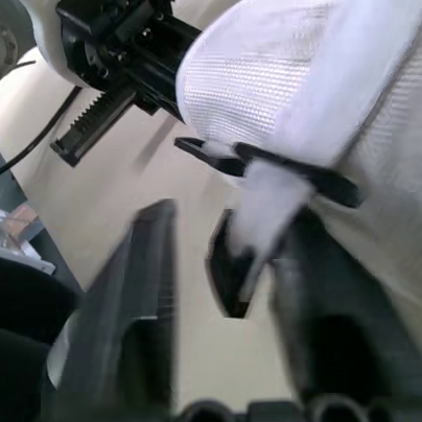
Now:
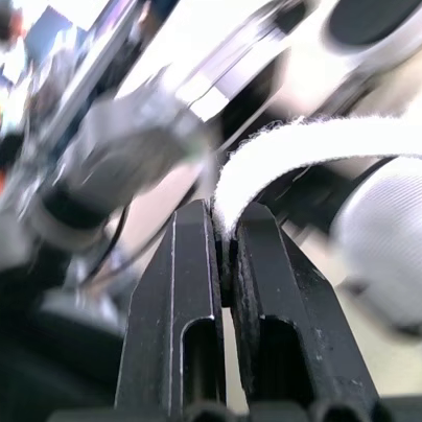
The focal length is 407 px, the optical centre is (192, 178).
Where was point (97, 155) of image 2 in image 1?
out of view
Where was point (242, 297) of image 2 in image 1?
on the gripper
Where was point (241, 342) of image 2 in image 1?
on the gripper
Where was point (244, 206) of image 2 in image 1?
moved
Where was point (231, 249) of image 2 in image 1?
on the gripper
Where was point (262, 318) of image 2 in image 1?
on the gripper
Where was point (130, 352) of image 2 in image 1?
on the gripper
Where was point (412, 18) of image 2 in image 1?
out of view
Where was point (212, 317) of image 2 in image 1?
on the gripper
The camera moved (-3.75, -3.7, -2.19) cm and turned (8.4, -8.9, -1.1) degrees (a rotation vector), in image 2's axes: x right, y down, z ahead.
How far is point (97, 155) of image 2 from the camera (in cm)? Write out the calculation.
Same point in image 1: out of view, so can't triangulate
Depth ~ 22.7 cm
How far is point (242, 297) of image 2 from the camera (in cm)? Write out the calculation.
Same point in image 1: it moves with the camera, so can't triangulate
Depth ~ 7.0 cm
